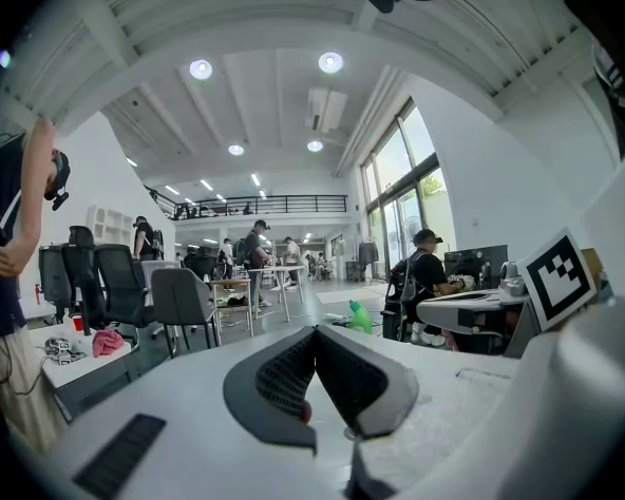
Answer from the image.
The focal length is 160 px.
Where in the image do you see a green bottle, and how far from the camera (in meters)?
(359,315), 0.44 m

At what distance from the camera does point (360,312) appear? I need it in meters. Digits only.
0.44

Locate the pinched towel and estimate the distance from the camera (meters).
no pinched towel in view

